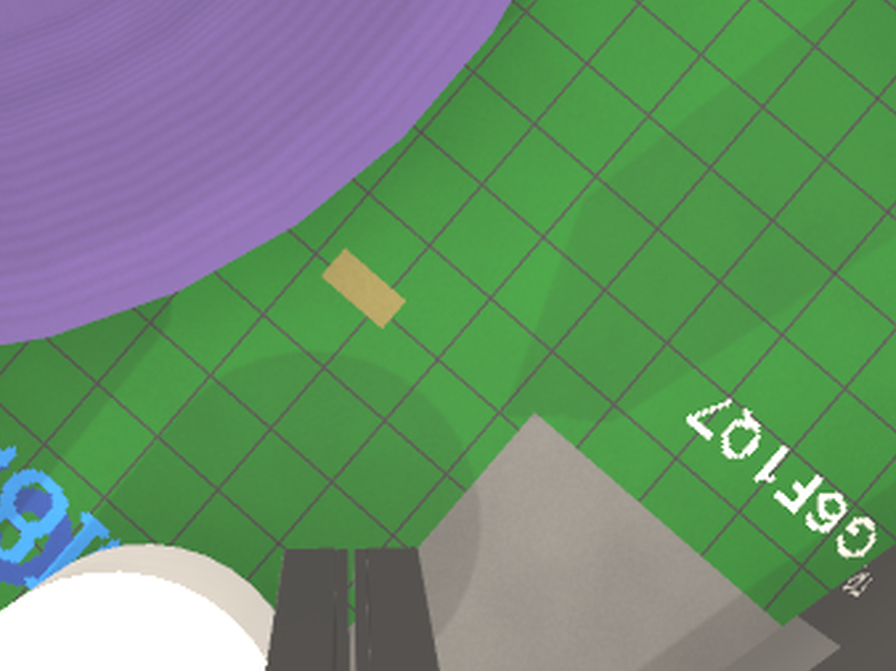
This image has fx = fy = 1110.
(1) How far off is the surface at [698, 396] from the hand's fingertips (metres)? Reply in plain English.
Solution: Close to 0.076 m.
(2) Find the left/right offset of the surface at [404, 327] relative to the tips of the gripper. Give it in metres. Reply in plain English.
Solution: From here, 0.010 m to the right.
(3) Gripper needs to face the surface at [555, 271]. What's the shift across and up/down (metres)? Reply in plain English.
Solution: Jog 0.038 m to the right and 0.037 m up.
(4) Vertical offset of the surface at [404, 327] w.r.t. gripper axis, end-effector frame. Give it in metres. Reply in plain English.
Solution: That's 0.027 m up, gripper frame.
